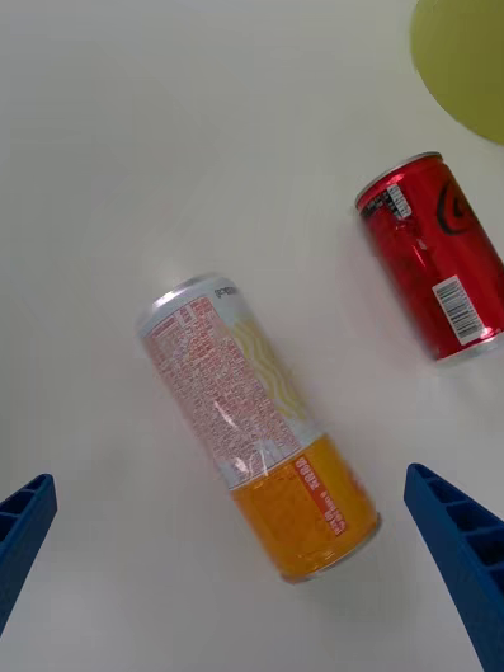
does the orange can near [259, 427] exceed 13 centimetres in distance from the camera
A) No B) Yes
B)

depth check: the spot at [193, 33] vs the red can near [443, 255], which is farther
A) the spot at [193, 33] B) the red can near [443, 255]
A)

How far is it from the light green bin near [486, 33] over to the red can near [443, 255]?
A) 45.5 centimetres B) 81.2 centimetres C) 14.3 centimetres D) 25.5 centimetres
C)

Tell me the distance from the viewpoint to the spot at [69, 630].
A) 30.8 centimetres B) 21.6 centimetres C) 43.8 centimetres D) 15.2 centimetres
B)

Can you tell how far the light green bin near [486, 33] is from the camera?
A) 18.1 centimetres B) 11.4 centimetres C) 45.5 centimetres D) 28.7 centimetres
D)

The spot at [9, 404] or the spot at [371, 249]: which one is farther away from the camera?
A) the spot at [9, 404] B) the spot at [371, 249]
B)

